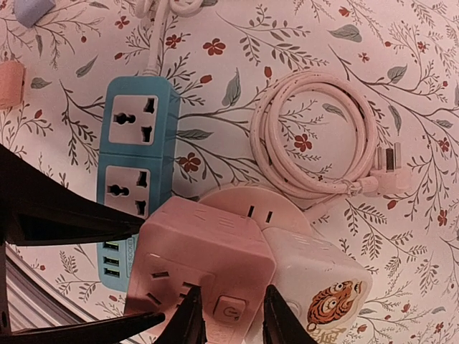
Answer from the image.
Prompt: Which of the image's two halves, left or right, should you print if you want the blue power strip out of the print?
Response: right

Prompt: Suppose the blue power strip moved straight down the image without any sideways drift. Would it end up in the left half of the frame?
Response: yes

